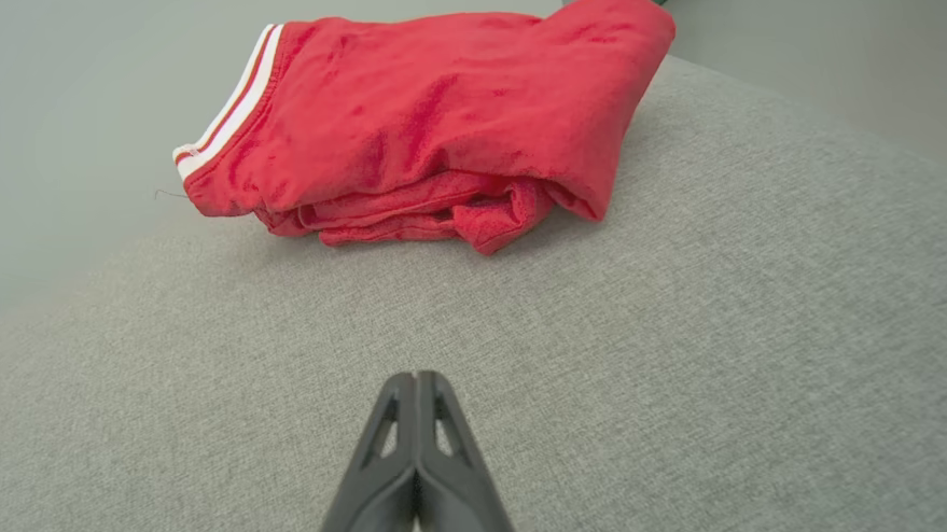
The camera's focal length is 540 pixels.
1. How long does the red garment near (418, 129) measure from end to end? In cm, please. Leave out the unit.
21.0
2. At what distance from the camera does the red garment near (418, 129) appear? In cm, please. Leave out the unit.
22.0
